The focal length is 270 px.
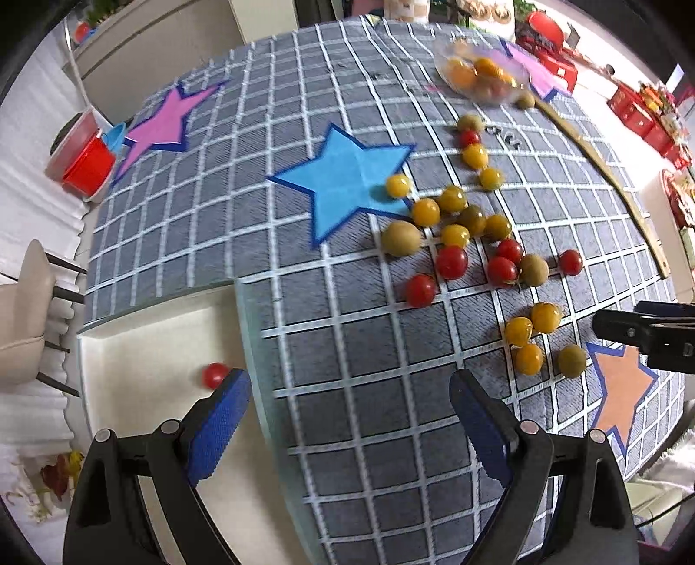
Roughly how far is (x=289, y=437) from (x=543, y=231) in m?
0.263

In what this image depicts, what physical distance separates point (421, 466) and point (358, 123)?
299 mm

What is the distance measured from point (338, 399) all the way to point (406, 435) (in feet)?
0.173

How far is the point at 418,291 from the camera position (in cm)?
16.5

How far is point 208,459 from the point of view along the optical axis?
65 millimetres

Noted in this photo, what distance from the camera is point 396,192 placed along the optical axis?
7.49 inches

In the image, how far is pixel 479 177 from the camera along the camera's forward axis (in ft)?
0.656

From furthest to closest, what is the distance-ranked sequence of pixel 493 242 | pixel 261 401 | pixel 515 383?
1. pixel 493 242
2. pixel 515 383
3. pixel 261 401

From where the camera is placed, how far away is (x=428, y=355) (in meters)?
0.172

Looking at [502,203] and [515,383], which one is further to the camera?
[502,203]

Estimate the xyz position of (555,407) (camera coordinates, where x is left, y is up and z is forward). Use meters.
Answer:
(-0.163, -0.089, 0.152)

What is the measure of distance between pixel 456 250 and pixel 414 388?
3.77 inches

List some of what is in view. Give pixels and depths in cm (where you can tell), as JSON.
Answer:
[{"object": "white tray", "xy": [143, 347], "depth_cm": 18.3}, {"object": "grid-patterned tabletop", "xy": [348, 339], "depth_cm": 17.8}, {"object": "clear bowl", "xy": [482, 74]}]

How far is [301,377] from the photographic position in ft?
0.569

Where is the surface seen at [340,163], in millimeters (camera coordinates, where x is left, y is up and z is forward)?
(8, 115, 212)

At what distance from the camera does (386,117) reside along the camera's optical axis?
8.80 inches

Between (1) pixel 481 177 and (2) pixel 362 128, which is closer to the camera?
(1) pixel 481 177

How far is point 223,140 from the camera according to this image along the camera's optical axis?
9.16 inches
